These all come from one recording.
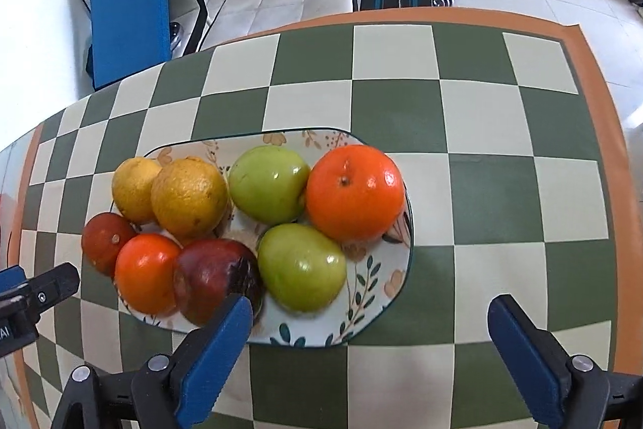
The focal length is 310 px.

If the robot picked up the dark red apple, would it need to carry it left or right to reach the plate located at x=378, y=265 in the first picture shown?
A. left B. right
B
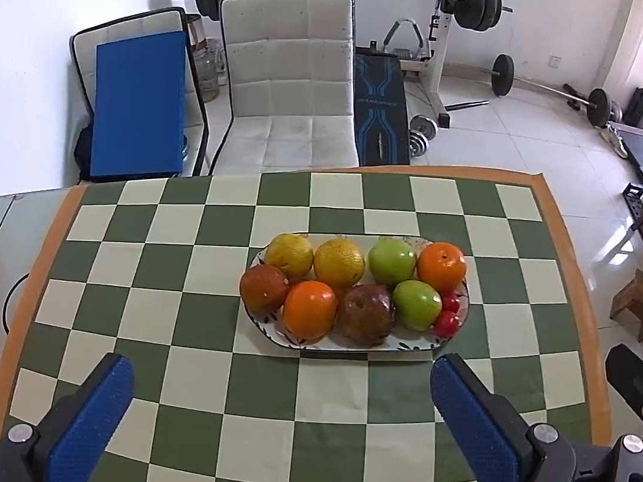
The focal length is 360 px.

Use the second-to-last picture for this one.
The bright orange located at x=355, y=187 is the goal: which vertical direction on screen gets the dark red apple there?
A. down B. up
B
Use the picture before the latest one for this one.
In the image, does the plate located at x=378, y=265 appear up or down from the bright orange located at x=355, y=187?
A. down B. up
A
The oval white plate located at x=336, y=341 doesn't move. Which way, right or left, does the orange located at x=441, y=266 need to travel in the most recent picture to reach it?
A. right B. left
B
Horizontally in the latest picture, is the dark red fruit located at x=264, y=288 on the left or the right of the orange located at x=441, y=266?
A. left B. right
A
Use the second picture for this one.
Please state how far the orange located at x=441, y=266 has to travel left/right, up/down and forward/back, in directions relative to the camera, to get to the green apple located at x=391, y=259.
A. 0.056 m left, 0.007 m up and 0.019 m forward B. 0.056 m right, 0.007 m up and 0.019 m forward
A
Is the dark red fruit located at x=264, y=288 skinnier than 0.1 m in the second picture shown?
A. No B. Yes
B
